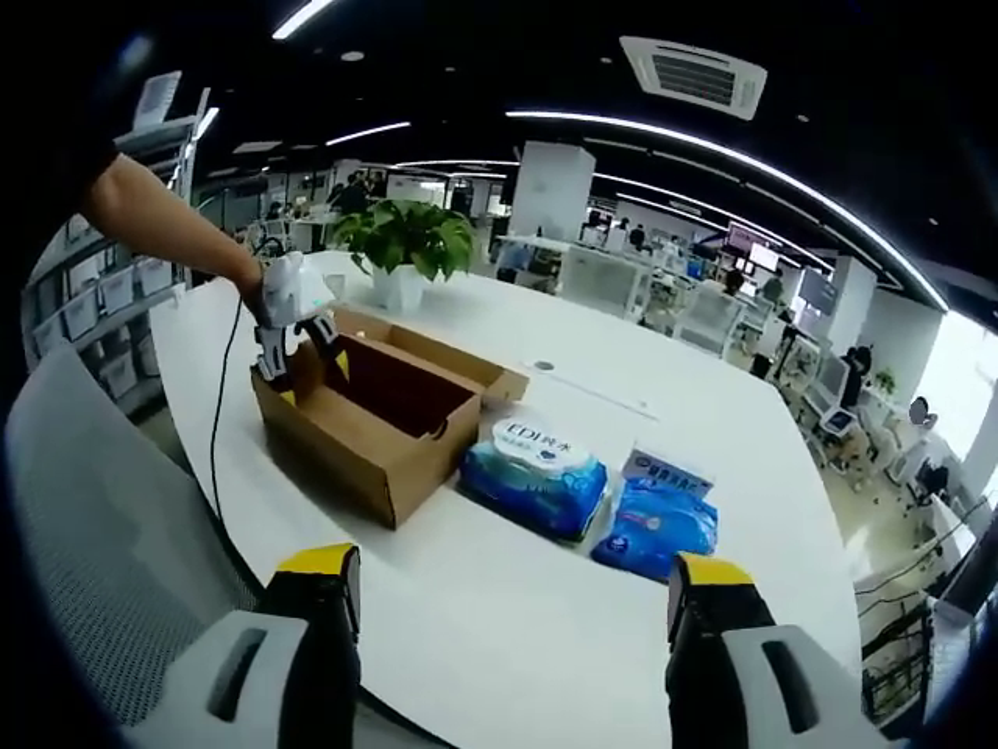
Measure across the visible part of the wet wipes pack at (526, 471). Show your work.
Physical size: about 14.1 cm
Edges: (475, 446), (596, 506)
Size in pixels = sqrt((596 - 475)^2 + (506 - 446)^2) = 135 px
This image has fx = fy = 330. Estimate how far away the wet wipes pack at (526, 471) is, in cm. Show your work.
Depth = focal length * physical size / size in pixels = 330 * 14.1 / 135 = 34.5 cm
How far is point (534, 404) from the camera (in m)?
0.536
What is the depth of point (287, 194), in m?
4.230
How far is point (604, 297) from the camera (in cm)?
194.0
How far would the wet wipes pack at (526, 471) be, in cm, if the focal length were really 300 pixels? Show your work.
Depth = focal length * physical size / size in pixels = 300 * 14.1 / 135 = 31.3 cm
